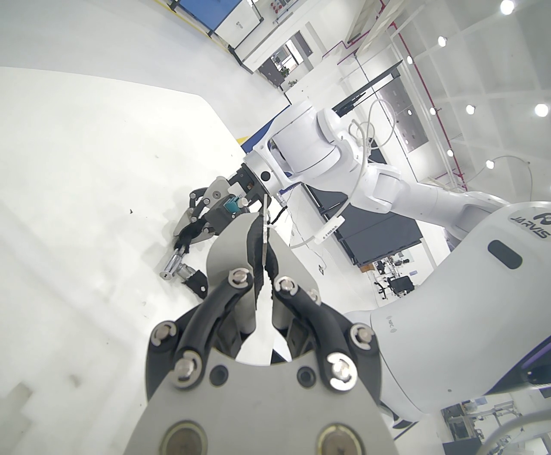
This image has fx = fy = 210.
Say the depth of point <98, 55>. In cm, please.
About 129.3 centimeters from the camera.

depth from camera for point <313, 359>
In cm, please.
I'd say 6.6 centimeters.

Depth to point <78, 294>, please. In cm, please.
Roughly 19.5 centimeters.

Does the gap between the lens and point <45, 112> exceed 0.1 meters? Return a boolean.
True

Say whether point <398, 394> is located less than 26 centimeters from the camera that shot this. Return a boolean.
False

